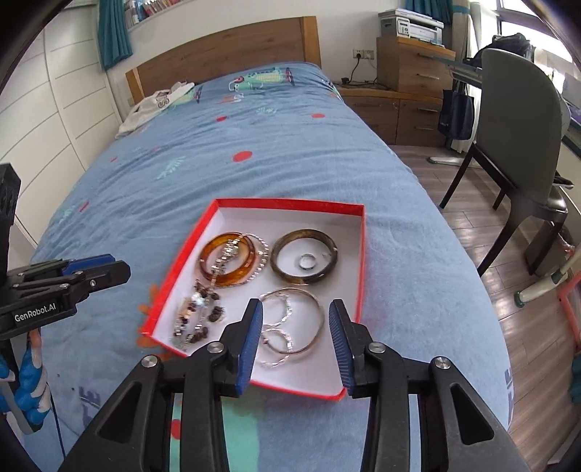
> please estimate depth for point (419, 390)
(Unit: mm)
About 62 mm
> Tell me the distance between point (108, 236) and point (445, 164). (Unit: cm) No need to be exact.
About 179 cm
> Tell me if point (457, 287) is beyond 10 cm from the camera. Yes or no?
Yes
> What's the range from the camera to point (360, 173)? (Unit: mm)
About 357 mm
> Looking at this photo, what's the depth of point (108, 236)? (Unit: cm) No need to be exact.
About 34 cm
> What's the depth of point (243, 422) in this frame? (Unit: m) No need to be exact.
About 0.15 m
